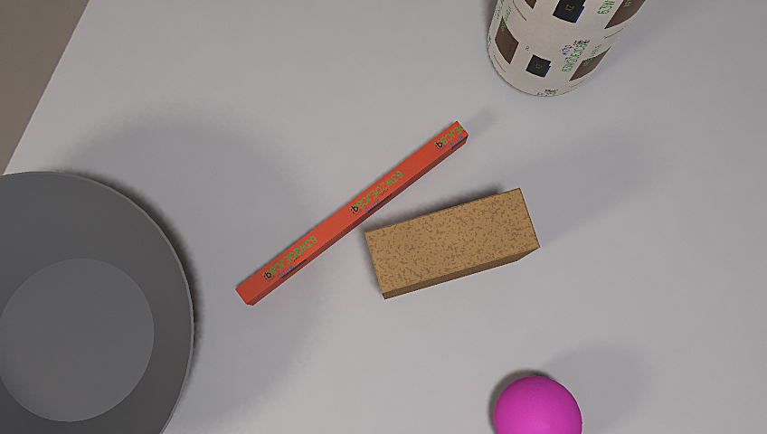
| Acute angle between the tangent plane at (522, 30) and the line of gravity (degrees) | 0 deg |
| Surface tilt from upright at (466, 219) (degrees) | 90 deg |
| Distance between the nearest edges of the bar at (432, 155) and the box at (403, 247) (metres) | 0.015m |
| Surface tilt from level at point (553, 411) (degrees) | 21 deg |
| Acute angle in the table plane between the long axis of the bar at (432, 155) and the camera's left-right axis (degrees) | 38 deg |
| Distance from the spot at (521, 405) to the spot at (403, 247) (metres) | 0.094m |
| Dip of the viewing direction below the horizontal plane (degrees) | 79 deg |
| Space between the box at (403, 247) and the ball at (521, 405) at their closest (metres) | 0.058m |
